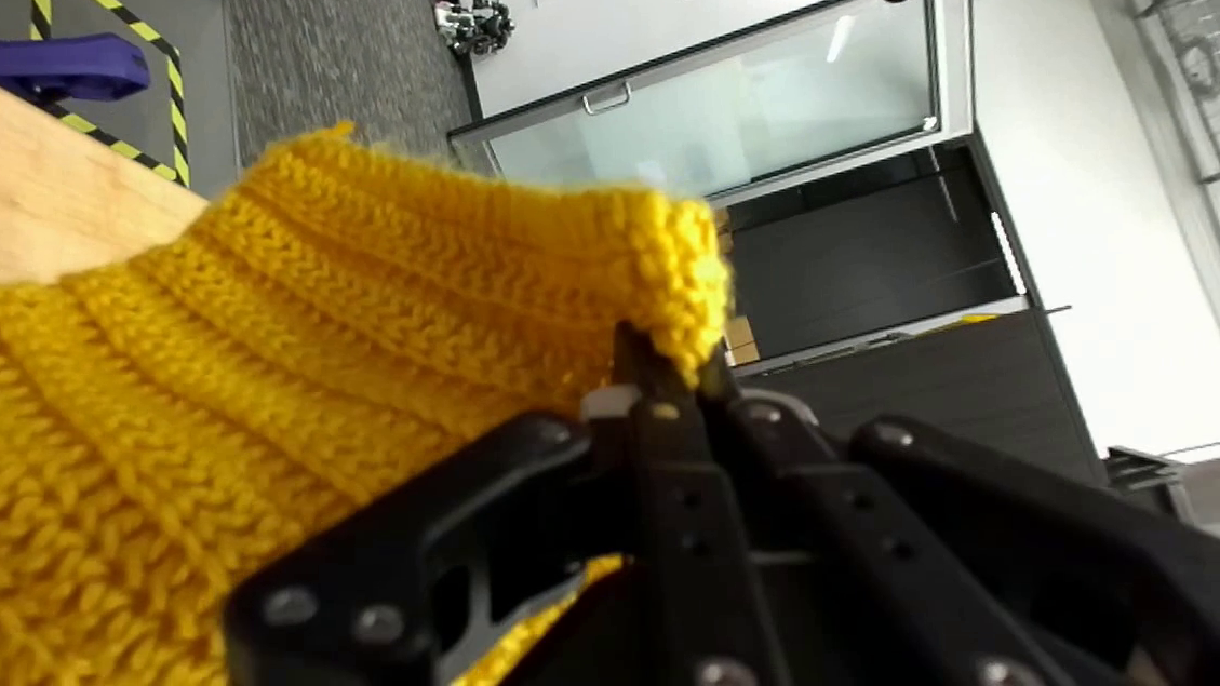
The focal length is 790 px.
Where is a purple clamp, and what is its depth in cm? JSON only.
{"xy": [89, 68], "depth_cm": 35.9}
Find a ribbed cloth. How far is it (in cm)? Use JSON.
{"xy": [329, 358], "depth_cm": 18.3}
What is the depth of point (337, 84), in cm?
320.1
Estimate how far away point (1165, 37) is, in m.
3.991
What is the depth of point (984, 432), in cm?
162.6
